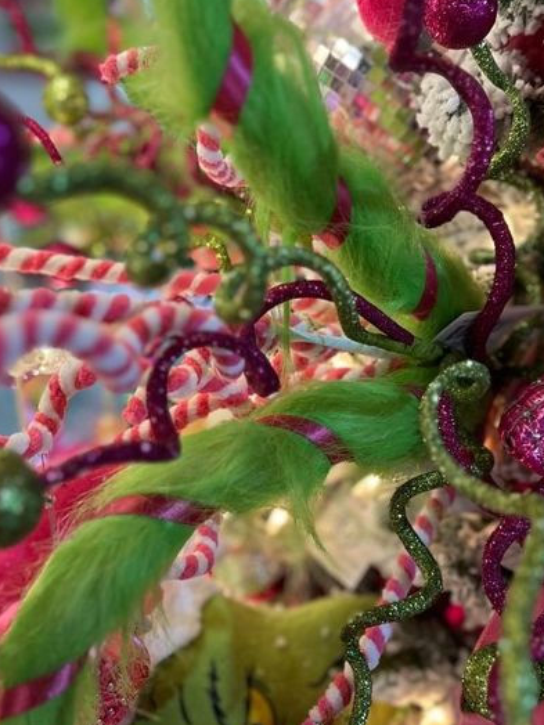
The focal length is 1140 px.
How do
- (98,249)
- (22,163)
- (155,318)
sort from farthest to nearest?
(98,249)
(155,318)
(22,163)

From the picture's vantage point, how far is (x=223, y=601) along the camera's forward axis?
699mm

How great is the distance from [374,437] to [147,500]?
0.11m

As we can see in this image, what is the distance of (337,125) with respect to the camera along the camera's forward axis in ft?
2.12

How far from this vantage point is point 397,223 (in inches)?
19.9

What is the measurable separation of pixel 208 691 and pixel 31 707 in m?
0.23

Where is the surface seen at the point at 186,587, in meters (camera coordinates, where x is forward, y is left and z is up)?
(0.65, 0.05, -0.13)

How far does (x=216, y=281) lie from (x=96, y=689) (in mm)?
213

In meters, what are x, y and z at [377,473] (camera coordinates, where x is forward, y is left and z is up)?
(0.54, -0.05, -0.05)

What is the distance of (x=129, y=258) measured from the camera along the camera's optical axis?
1.28 ft

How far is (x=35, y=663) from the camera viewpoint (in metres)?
0.44

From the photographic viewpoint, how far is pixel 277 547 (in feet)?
2.71

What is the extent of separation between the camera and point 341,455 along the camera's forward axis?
1.68 ft

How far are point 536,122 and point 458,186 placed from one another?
119 mm

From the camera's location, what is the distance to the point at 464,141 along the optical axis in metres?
0.59

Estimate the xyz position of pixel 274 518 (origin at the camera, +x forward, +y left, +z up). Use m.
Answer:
(0.82, 0.00, -0.11)

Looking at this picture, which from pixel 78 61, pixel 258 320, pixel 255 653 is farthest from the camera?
pixel 78 61

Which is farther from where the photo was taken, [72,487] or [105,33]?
[105,33]

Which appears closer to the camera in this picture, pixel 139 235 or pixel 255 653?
pixel 139 235

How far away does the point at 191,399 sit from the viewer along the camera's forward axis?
1.83 feet

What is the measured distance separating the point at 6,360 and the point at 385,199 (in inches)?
7.8

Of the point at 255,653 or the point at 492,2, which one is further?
the point at 255,653

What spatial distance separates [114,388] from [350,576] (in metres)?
0.38
